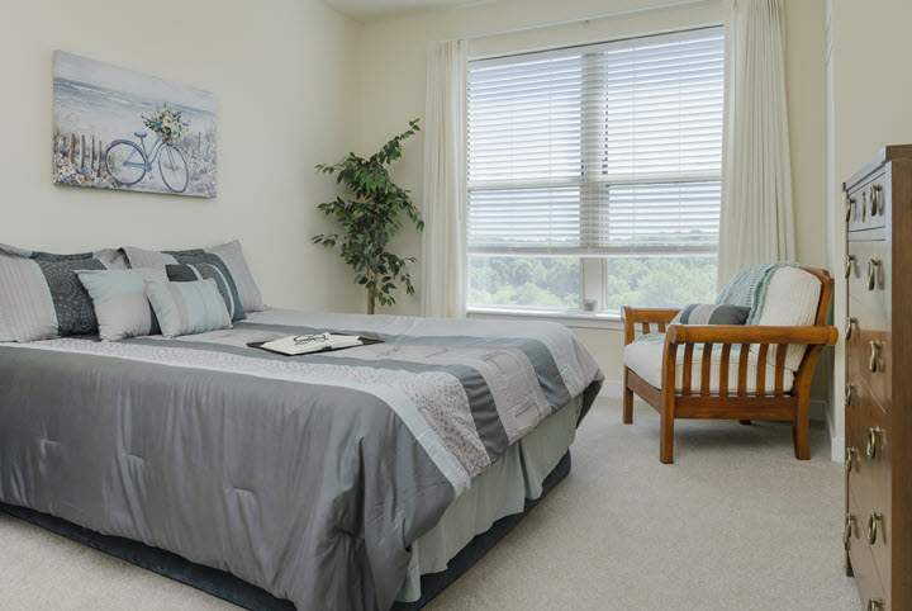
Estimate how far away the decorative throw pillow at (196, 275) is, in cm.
302.3
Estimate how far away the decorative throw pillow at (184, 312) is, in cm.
264.6
